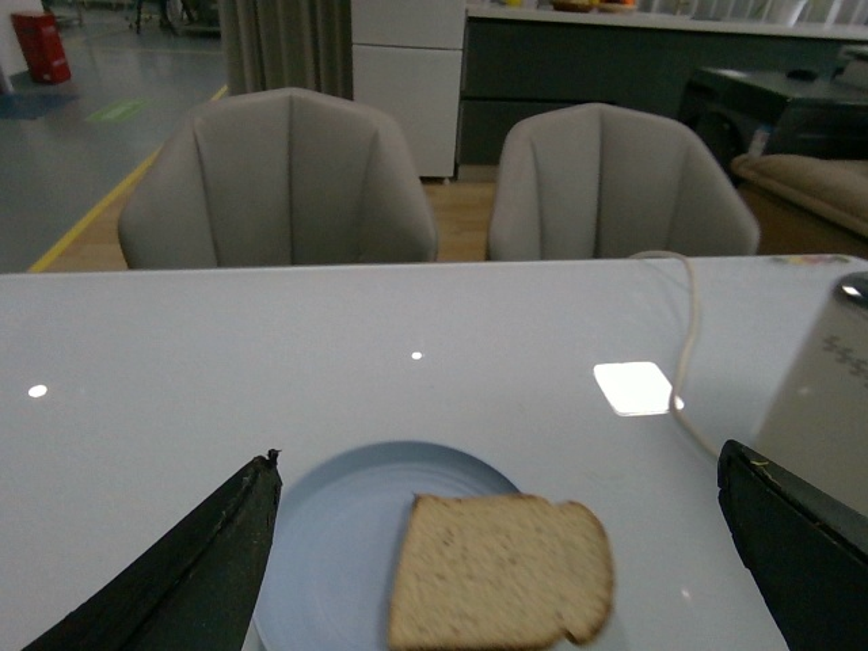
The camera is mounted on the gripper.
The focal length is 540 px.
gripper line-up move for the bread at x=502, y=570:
Right: 1 in, then down: 9 in.
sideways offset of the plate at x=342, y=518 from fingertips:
Left: 3 in.
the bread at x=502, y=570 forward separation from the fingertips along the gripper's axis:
5 in.
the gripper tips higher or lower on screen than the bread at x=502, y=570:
Higher.
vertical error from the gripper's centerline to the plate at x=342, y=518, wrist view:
Down: 10 in.
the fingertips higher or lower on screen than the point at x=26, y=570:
Higher.
